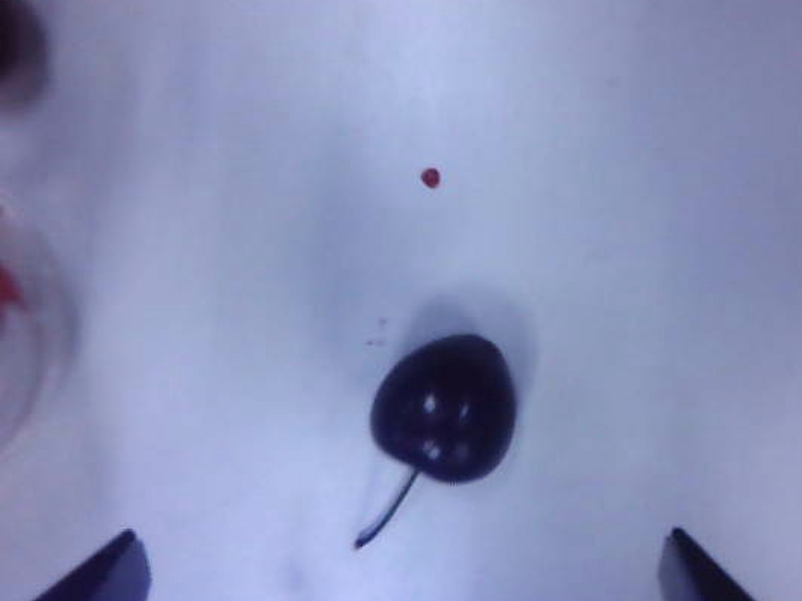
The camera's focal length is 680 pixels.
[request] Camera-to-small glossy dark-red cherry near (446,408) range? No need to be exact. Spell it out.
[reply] fourteen centimetres
